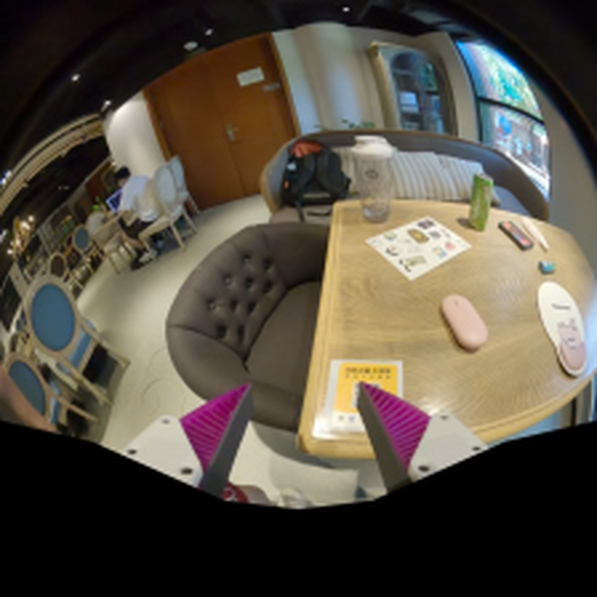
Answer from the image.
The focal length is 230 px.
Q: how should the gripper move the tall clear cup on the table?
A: grip gently, keep upright
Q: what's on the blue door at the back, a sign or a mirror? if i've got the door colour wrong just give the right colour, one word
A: brown
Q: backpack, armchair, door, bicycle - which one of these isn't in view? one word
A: bicycle
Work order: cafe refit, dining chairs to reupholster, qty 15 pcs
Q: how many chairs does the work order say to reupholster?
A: 15 pcs
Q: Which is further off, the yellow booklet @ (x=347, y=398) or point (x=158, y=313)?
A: point (x=158, y=313)
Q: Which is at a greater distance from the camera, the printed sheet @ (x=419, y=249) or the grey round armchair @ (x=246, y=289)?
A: the grey round armchair
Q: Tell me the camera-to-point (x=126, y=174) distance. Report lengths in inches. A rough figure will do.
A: around 67 inches
